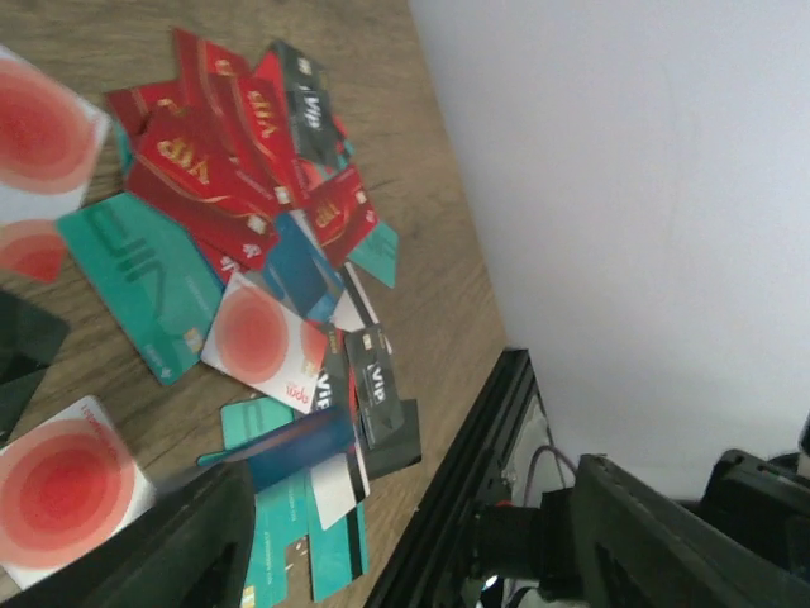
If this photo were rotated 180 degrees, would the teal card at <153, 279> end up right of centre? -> yes
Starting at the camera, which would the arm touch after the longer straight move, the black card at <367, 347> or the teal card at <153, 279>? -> the black card
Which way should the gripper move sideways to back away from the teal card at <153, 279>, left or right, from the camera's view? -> right
